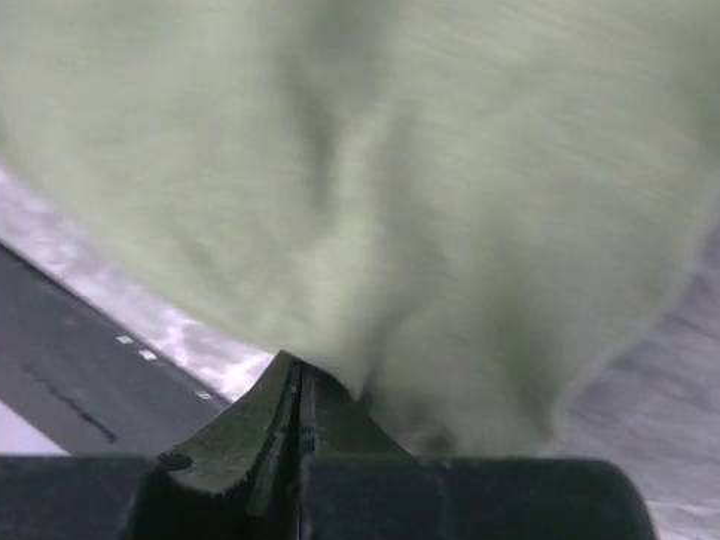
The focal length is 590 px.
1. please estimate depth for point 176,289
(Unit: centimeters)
13.1 centimeters.
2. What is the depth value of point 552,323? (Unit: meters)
0.102 meters.
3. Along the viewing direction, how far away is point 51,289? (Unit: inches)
8.7 inches.
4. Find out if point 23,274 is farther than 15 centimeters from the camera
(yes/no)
Yes.
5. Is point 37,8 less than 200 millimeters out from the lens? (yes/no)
Yes.
